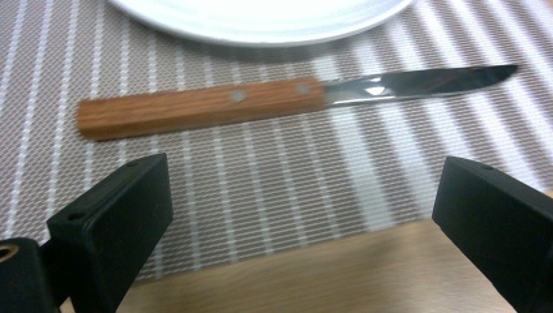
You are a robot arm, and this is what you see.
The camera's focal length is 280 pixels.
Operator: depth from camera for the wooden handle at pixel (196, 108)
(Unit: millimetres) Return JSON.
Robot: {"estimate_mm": 113}
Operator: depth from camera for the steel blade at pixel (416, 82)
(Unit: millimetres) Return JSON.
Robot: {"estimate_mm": 133}
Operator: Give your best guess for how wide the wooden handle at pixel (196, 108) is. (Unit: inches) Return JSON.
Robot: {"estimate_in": 0.6}
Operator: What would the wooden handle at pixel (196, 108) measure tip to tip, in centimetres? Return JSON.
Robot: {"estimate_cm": 9.8}
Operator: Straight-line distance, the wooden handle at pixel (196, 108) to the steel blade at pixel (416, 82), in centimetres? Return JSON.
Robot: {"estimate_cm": 10.1}
